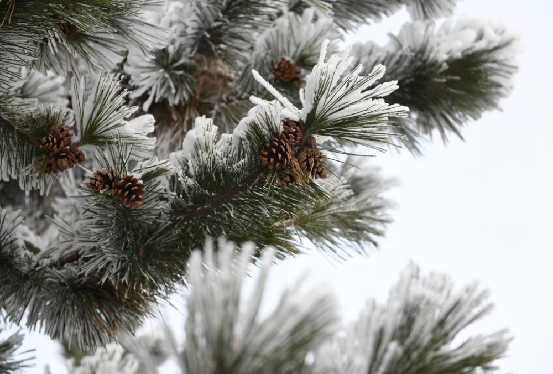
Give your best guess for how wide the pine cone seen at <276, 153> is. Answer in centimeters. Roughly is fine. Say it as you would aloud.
Four centimetres

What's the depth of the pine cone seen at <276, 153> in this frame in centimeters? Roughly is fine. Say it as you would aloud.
One hundred twelve centimetres

